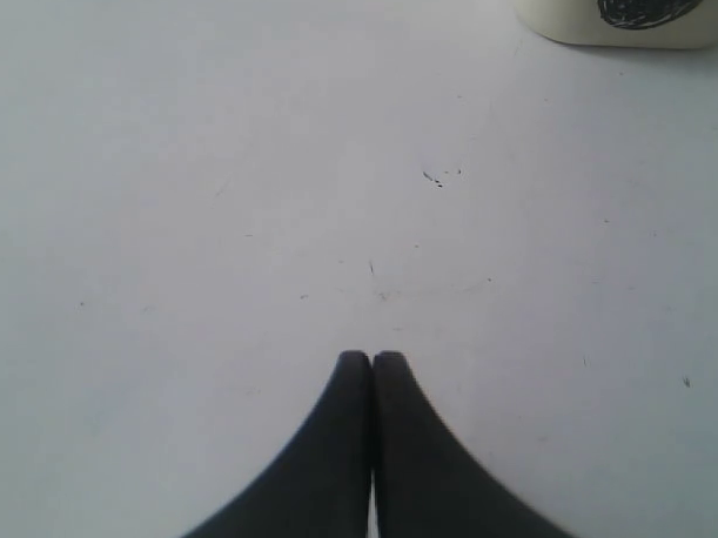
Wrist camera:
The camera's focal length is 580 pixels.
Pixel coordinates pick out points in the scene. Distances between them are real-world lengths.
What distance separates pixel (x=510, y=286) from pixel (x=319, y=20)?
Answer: 268 mm
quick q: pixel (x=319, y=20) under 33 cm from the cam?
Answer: no
